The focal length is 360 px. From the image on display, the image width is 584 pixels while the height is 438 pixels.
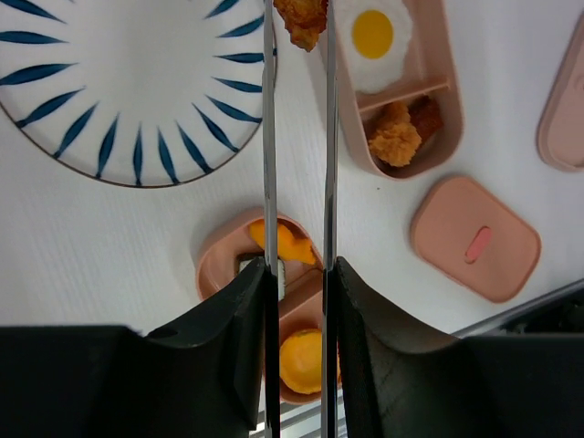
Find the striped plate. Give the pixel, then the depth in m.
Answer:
(119, 92), 0.267 m

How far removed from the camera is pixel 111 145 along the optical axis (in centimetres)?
27.2

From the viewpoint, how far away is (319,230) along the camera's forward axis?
349mm

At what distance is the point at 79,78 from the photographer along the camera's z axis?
10.14 inches

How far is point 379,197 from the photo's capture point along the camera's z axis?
36.1 cm

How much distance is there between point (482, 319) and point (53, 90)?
1.642 feet

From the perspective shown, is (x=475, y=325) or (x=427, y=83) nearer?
(x=427, y=83)

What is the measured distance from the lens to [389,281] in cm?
38.7

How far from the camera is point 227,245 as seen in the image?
12.59 inches

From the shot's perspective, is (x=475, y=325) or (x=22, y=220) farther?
(x=475, y=325)

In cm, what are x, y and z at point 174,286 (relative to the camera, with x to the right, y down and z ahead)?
(-10.9, 6.0, 31.8)

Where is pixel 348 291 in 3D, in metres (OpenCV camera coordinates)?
(0.015, 0.021, 0.104)

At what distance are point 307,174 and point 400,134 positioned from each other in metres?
0.090

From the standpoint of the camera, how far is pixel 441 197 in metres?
0.376

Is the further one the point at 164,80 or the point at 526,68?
the point at 526,68

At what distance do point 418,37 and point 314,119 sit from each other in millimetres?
123

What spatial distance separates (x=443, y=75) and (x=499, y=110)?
0.110 meters

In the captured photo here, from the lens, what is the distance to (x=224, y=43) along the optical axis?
28.1cm
